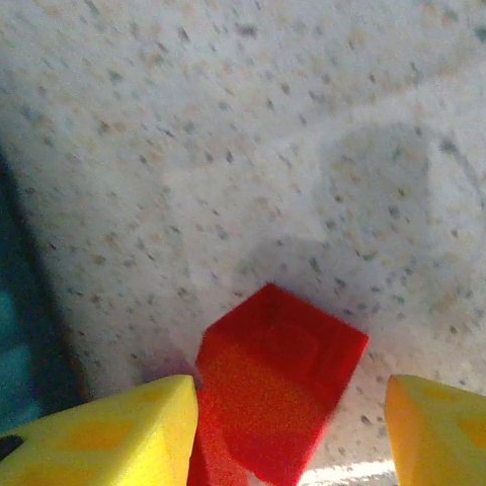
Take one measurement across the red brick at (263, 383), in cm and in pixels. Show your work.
True size: about 3.9 cm
Edges: (228, 450), (306, 303)
Apparent size = sqrt((306 - 228)^2 + (450 - 303)^2) = 166 px
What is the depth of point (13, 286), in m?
0.109
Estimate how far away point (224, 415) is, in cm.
9.2
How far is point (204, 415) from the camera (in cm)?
9.7
